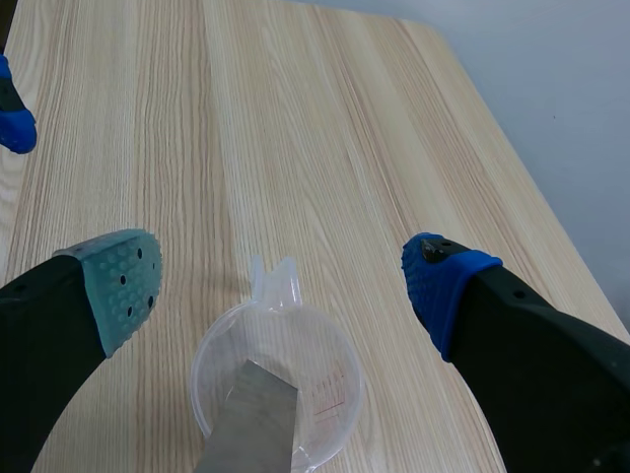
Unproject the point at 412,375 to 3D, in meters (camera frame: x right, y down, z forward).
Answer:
(0.079, 0.113, 0.321)

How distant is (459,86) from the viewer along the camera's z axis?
1.930 ft

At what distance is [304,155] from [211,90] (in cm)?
13.3

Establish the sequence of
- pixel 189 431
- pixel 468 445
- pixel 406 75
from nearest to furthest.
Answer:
pixel 189 431 → pixel 468 445 → pixel 406 75

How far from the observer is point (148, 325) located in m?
0.293

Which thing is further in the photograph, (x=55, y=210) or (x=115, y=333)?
(x=55, y=210)

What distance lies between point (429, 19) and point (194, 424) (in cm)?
69.5

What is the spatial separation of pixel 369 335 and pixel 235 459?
0.566 ft

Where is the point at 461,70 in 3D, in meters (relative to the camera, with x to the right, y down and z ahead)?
(0.230, -0.261, 0.618)

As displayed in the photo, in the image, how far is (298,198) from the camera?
0.394 m

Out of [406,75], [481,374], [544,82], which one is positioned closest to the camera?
[481,374]

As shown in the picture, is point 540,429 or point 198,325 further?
point 198,325

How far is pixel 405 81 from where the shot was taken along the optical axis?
0.558m

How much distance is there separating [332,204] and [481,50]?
1.568 ft

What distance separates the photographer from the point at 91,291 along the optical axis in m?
0.092

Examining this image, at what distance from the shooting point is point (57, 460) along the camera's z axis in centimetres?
23.7

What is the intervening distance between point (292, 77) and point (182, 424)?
0.406 meters

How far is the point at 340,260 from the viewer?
1.199 feet

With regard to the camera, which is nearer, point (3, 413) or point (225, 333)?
point (3, 413)

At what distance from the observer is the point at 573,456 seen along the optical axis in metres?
0.069

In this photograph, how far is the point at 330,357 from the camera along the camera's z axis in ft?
0.788

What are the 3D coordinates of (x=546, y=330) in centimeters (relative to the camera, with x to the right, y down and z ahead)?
(4.4, 1.8, 7.4)

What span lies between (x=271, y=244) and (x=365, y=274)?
9.0 centimetres
